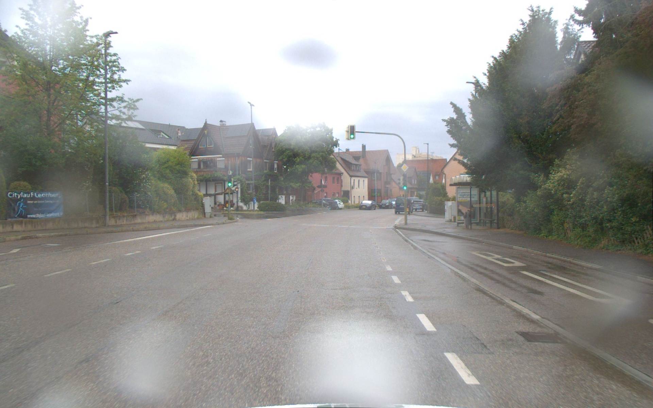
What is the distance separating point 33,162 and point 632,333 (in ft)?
71.1

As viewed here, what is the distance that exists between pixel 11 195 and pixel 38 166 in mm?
2416

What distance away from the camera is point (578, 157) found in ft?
61.1

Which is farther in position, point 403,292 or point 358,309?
point 403,292

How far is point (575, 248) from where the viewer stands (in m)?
16.2

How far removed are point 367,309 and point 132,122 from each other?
20.9 meters

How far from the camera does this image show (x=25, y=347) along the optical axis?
18.8 ft

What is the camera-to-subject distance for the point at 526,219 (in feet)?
76.9

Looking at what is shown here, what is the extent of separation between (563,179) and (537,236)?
404 centimetres

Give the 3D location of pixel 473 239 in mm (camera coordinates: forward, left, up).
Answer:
(22102, -5701, -1499)

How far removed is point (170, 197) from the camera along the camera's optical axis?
34.1 meters

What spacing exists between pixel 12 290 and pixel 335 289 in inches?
211

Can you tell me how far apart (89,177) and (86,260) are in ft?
42.6

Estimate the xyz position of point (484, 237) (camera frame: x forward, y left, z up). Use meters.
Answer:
(22.10, -6.15, -1.43)

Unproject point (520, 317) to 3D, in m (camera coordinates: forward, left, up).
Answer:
(7.67, -2.63, -1.55)

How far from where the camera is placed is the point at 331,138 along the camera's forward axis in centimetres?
6632

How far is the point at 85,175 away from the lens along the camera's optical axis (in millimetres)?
24782

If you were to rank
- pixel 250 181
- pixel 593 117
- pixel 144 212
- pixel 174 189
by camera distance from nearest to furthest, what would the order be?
pixel 593 117 → pixel 144 212 → pixel 174 189 → pixel 250 181

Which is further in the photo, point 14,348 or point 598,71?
point 598,71

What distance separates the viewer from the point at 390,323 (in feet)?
23.3

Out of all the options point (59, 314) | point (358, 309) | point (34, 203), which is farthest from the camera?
point (34, 203)

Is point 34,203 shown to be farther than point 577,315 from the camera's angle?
Yes

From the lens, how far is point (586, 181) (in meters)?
16.9
